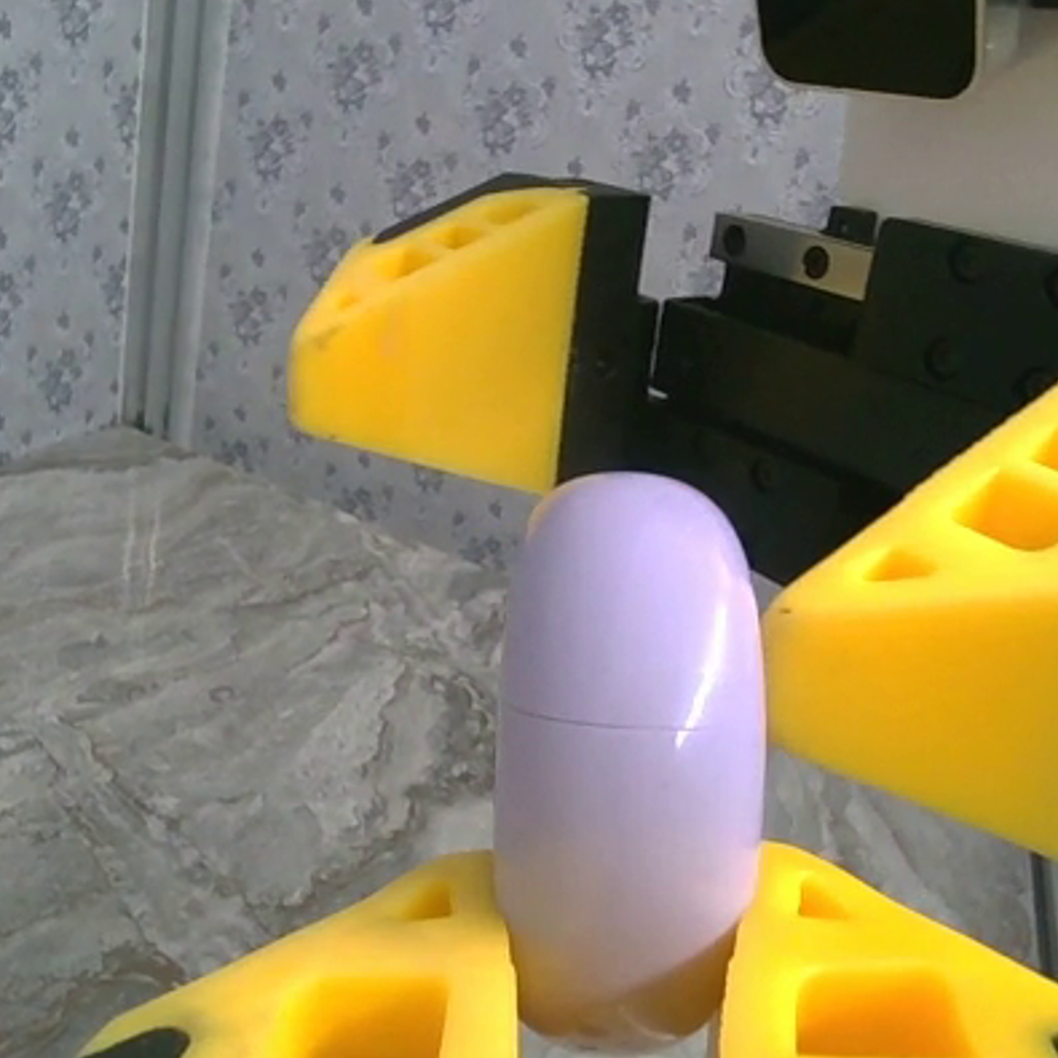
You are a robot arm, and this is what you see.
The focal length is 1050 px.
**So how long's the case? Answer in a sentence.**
Physically, the case is about 0.042 m in length.

